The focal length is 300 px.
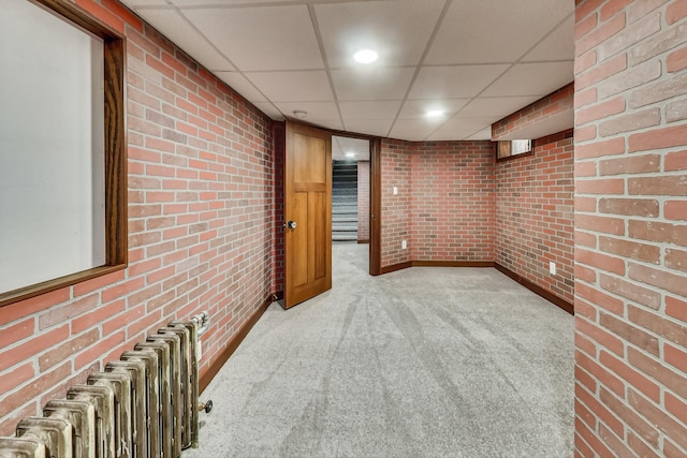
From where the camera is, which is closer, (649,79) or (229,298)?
(649,79)

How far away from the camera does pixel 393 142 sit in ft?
16.7

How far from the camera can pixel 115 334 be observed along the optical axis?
1346mm

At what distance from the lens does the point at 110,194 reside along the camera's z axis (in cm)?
134

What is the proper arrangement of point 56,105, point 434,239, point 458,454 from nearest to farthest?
1. point 56,105
2. point 458,454
3. point 434,239

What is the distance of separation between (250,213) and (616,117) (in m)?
2.74

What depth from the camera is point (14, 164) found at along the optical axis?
99 centimetres

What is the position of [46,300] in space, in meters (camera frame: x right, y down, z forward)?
(-1.02, 0.25, 1.04)

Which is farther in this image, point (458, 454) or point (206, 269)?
point (206, 269)

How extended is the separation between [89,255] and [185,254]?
60 centimetres

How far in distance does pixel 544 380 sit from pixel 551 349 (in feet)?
1.78

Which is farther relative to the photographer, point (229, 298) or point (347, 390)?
point (229, 298)

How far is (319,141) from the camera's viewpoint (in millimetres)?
3828

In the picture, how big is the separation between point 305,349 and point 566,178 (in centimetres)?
341

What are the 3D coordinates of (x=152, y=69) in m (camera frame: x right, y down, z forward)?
(-1.01, -0.85, 1.60)

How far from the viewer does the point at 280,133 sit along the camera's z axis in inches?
146

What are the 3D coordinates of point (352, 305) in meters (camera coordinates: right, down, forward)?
(0.11, 0.91, 3.61)

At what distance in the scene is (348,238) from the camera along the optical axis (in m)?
8.72

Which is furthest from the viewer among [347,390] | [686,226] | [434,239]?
[434,239]

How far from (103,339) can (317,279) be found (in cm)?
273

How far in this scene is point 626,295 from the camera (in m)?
1.01

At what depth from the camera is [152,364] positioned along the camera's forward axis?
1.29 m

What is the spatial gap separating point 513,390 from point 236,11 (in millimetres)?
2718
